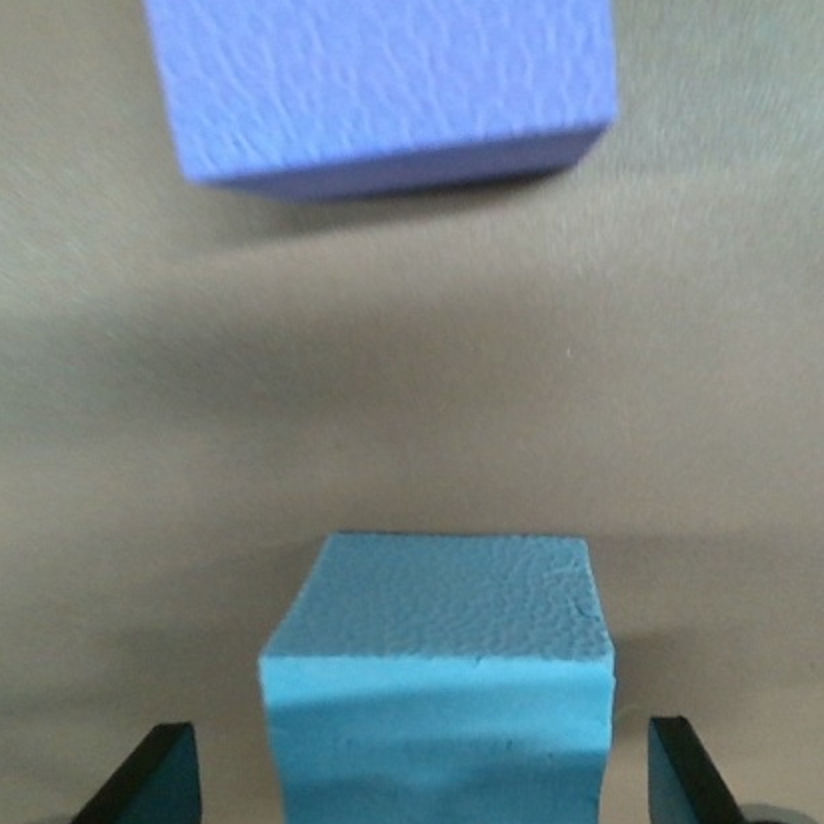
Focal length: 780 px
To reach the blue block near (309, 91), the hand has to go left.
